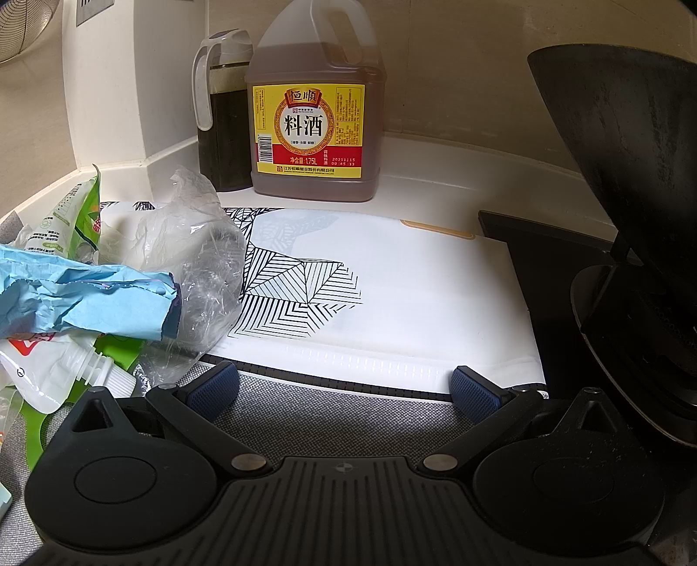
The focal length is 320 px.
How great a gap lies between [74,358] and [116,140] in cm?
30.8

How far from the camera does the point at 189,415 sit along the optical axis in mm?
73

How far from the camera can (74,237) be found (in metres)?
0.133

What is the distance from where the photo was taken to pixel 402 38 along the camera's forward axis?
0.957ft

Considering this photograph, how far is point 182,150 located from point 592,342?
442 mm

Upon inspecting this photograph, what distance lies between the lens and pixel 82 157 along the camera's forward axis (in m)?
0.286

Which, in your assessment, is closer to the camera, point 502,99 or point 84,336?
point 84,336

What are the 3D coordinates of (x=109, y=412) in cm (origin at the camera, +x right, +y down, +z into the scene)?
(-6.4, 3.1, 6.6)

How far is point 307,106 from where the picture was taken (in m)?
0.268

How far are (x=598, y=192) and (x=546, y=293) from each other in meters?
0.090

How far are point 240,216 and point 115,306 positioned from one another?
0.152 meters

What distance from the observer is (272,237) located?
222mm

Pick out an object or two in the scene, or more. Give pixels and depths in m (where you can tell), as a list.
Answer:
- black wok (632, 153)
- green packet (74, 209): 0.135 m
- cooking wine jug (314, 122): 0.277 m
- dark oil dispenser (222, 122): 0.297 m
- blue paper (87, 301): 0.098 m
- patterned white board (414, 296): 0.186 m

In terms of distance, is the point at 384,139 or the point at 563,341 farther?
the point at 384,139

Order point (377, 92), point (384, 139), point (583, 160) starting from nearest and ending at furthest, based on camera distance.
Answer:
point (583, 160)
point (377, 92)
point (384, 139)

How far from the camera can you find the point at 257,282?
0.191 meters

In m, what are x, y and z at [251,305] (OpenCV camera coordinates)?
(-0.055, 0.006, 0.178)

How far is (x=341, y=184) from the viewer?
318 mm
